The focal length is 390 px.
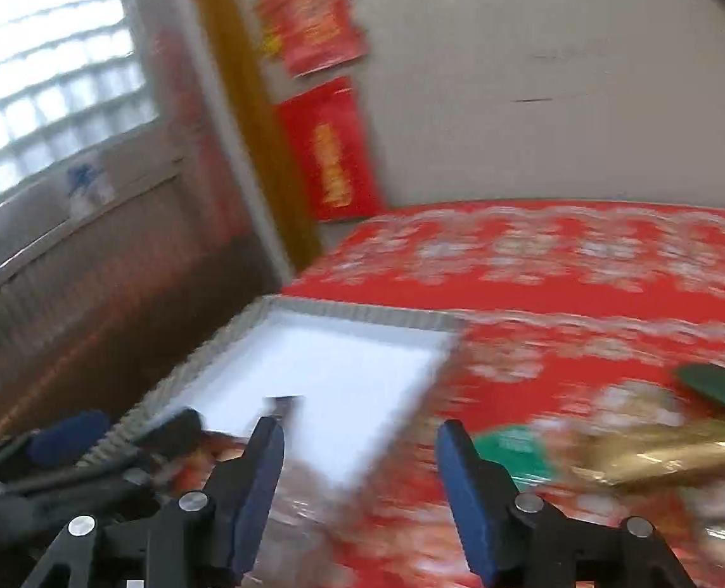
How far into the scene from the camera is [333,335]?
362 millimetres

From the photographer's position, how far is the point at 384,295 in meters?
0.416

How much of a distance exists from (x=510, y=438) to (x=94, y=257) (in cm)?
56.0

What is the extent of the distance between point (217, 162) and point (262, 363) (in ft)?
1.490

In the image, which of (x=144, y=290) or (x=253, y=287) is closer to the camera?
(x=144, y=290)

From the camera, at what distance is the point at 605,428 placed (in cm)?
19.6

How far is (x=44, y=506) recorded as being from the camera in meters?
0.072

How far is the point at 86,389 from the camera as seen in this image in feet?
1.483

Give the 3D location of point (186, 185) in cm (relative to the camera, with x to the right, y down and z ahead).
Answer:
(-29.5, -19.0, 59.8)

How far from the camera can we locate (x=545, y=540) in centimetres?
5.8

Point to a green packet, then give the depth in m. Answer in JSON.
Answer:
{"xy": [513, 452], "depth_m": 0.189}

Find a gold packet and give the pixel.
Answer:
(694, 452)

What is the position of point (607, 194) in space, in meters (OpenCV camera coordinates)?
(0.367, -0.160, 0.493)

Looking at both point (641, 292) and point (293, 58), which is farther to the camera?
point (293, 58)

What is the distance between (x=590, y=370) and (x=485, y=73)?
45.9 cm

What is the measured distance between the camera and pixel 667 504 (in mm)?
132

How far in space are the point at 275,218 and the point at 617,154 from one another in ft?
1.986

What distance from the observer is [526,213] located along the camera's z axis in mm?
507
